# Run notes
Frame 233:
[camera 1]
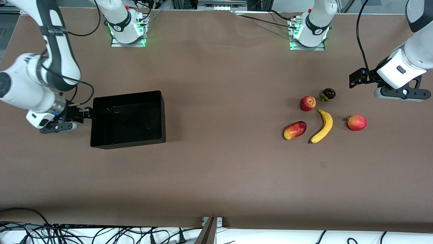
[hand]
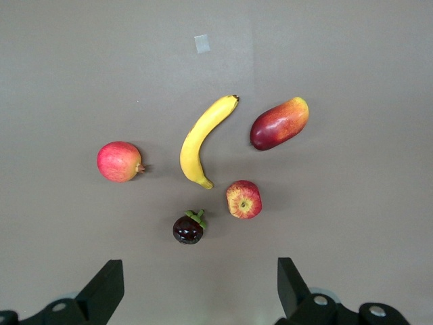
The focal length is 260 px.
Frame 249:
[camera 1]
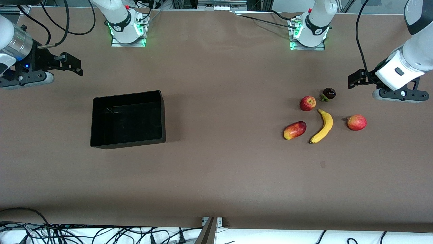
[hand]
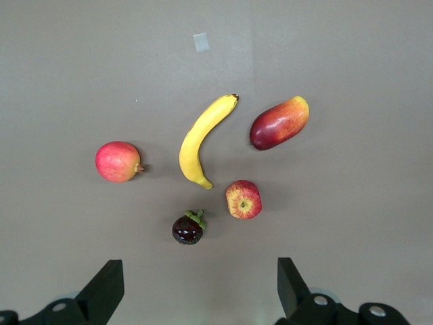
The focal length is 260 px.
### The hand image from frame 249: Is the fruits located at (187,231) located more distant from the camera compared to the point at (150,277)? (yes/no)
No.

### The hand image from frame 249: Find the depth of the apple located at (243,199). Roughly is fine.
48 cm.

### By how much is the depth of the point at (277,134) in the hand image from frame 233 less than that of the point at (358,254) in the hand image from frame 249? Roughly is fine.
11 cm.

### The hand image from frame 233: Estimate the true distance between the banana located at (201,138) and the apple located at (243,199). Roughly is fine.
14 cm.

